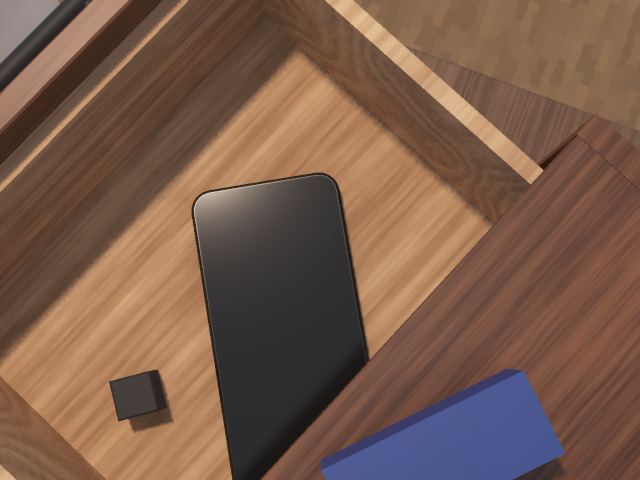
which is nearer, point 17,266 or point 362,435 Should be point 362,435.
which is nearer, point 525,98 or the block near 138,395 Should be the block near 138,395.
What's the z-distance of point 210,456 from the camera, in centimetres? It's about 46.2 cm away.
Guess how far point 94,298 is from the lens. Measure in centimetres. Roughly 47.1 cm.
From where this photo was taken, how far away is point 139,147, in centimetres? Somewhere near 48.0 cm.
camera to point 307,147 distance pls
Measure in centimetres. I'd say 48.0 cm.
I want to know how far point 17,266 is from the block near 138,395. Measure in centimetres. About 9.2 cm.
